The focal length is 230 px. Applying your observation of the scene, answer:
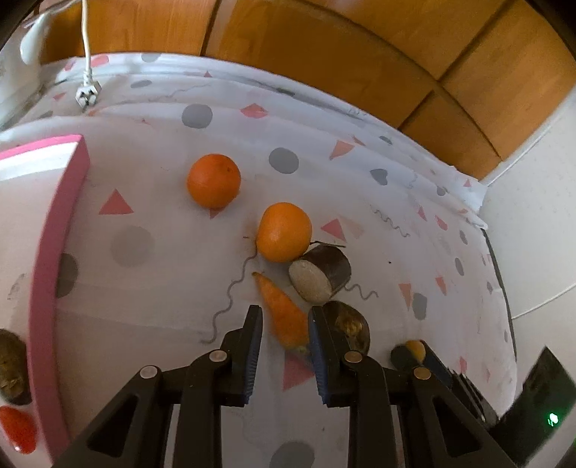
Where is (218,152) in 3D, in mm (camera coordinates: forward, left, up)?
(193, 62, 75)

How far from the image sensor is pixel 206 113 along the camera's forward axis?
0.627 ft

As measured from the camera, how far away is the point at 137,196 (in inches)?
5.51

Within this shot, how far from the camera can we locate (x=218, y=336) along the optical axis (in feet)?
0.39

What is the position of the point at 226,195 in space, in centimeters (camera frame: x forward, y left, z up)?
(15.1, 4.1, 2.6)

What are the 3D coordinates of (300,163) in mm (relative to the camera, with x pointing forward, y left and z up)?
(228, -13, 72)

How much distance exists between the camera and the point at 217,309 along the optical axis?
12.7cm

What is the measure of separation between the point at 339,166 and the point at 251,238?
0.15 m

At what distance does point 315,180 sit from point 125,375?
22.4 cm

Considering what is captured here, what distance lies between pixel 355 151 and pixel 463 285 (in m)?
0.25

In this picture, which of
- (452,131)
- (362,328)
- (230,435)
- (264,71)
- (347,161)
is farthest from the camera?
(452,131)

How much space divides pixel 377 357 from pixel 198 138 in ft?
0.80

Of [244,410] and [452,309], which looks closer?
[244,410]

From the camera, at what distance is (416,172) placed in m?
0.29

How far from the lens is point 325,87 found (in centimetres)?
32.5

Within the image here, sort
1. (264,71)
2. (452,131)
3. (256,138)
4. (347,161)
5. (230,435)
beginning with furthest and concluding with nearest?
(452,131) → (264,71) → (347,161) → (256,138) → (230,435)

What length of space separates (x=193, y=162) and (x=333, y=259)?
13.7 cm

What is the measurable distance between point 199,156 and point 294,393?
19.4 centimetres

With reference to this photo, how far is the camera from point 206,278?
0.13 m

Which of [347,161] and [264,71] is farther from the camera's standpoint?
[264,71]

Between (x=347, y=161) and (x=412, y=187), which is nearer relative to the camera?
(x=347, y=161)

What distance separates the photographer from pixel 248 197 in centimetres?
18.2

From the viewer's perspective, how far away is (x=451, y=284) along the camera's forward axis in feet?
0.82
